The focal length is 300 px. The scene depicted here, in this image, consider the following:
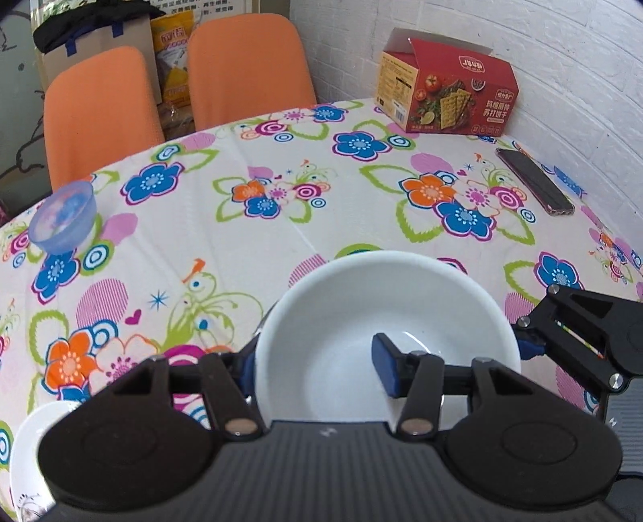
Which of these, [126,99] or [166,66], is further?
[166,66]

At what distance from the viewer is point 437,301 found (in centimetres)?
14.0

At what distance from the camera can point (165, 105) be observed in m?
0.831

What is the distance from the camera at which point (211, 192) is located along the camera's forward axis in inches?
12.09

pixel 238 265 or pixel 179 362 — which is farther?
pixel 238 265

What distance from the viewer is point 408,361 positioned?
4.18 inches

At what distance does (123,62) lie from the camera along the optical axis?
1.586 feet

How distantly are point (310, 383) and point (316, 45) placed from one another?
1.180 metres

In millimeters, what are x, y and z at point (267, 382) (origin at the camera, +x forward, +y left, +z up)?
(105, 24, -43)

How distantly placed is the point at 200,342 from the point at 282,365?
4.48 inches

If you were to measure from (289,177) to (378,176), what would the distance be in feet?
0.345

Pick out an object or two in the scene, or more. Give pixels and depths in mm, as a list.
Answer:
- white bowl [386, 321]: 151 mm

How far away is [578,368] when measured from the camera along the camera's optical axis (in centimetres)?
9.2

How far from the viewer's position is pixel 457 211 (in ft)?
1.044

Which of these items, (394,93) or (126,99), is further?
(126,99)

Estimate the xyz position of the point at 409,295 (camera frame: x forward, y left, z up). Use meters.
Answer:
(0.144, -0.038, -0.014)

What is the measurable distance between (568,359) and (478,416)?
0.082 metres

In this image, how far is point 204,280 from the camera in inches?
9.32
